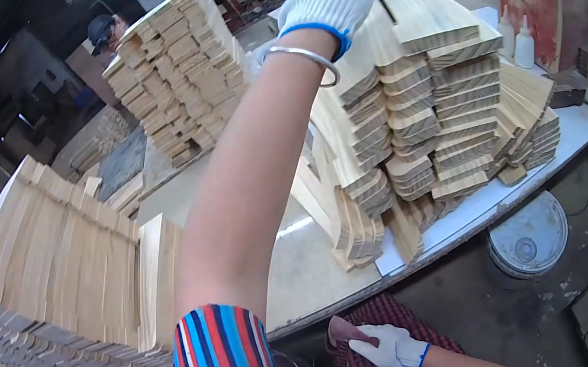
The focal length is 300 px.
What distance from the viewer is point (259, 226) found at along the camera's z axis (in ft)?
0.69

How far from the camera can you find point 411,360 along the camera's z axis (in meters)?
0.37

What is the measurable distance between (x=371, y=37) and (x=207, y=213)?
0.26m

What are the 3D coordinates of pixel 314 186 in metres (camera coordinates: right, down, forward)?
(0.042, 0.005, 0.609)

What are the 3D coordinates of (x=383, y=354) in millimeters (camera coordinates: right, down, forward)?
(140, 260, 388)

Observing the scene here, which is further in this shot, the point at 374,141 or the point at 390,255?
the point at 390,255

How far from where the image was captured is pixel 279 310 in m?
0.52

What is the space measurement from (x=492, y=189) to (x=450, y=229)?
0.12 m

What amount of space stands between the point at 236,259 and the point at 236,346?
2.43 inches

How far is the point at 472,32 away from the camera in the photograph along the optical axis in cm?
21.1

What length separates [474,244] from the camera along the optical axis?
101.8 centimetres

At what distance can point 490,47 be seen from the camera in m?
0.21

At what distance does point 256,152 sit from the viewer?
20.7 cm

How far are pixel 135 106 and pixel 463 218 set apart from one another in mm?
870

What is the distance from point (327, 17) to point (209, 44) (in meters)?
0.63

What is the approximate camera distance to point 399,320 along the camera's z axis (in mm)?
506

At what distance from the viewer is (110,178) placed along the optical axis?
46.81 inches

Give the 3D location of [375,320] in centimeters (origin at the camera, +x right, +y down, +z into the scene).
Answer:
(16.4, 27.0, 53.4)

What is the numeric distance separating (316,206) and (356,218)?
0.402 ft
